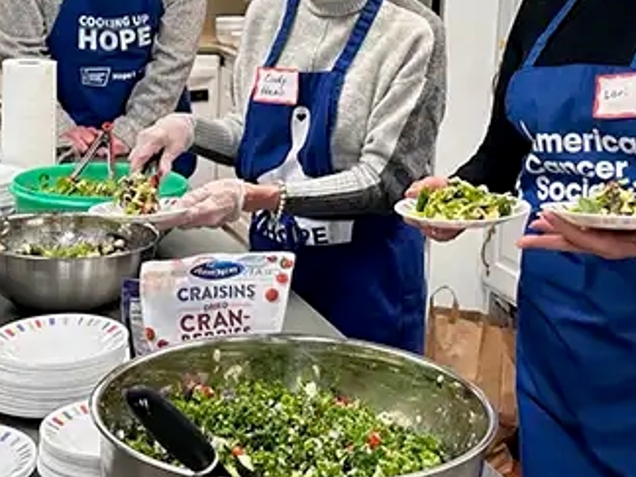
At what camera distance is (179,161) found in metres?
2.97

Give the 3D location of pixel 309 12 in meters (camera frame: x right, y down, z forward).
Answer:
(-0.02, -0.41, 2.30)

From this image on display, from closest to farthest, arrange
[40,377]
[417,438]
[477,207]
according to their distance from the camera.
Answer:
[417,438], [40,377], [477,207]

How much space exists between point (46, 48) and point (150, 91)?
0.28 m

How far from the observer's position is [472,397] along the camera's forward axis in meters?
1.31

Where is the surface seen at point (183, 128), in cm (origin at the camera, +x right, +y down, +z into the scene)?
(-25, -20, 233)

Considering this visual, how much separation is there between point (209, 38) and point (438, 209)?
14.3ft

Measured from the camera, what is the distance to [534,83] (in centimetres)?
200

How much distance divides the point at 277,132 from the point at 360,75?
194 millimetres

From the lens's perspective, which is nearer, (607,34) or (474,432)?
(474,432)

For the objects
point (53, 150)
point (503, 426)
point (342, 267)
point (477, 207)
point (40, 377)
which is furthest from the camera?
point (503, 426)

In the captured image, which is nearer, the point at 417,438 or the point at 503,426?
the point at 417,438

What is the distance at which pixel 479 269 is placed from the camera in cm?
403

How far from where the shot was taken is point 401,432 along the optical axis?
49.8 inches

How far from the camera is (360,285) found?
2.31m

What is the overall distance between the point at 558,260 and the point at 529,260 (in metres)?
0.08

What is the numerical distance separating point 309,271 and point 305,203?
0.21 meters

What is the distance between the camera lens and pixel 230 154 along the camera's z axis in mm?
2447

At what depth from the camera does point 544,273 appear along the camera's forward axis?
6.58ft

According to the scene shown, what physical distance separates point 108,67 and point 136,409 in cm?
225

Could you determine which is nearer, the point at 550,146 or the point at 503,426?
the point at 550,146

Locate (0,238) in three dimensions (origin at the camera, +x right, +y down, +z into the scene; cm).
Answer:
(-52, 0, 203)

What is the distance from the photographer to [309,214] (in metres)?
2.16
